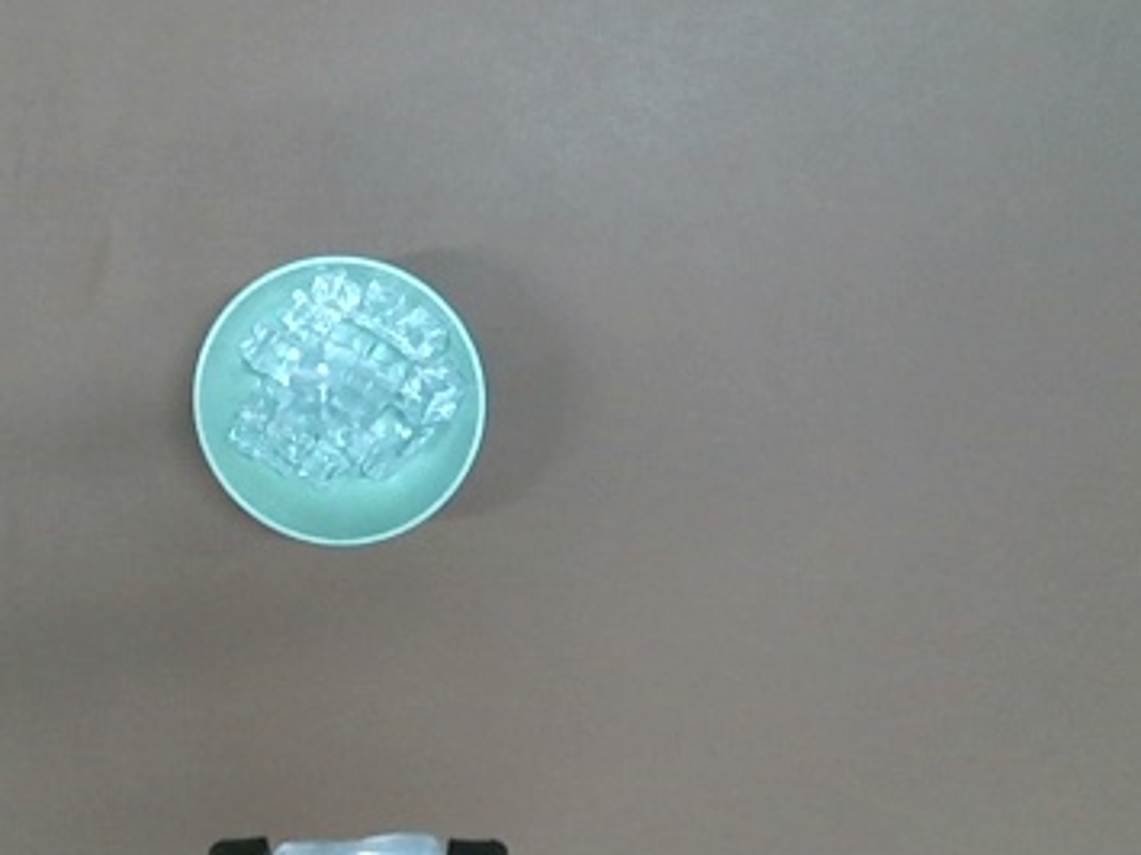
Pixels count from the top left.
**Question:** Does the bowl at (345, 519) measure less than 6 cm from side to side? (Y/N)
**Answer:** N

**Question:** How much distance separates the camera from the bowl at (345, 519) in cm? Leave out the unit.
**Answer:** 59.4

